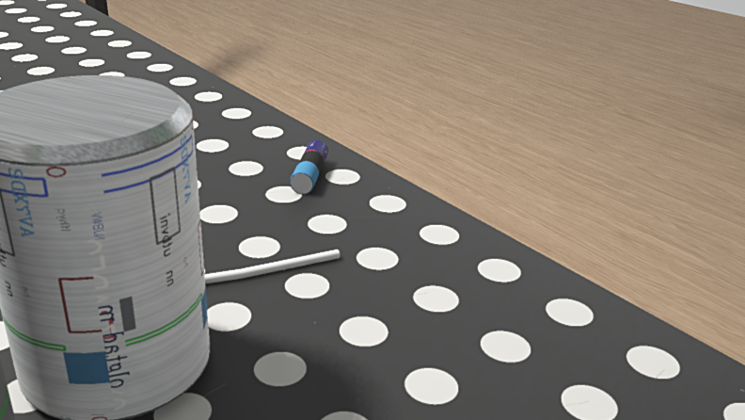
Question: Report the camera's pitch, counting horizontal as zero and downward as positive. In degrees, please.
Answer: 28 deg

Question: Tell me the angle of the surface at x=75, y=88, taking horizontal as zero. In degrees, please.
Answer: 0 deg

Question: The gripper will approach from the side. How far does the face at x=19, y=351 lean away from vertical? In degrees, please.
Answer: 1 deg

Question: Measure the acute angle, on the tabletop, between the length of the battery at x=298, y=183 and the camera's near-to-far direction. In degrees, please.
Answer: 6 deg

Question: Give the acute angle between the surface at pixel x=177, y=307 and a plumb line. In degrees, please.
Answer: 0 deg

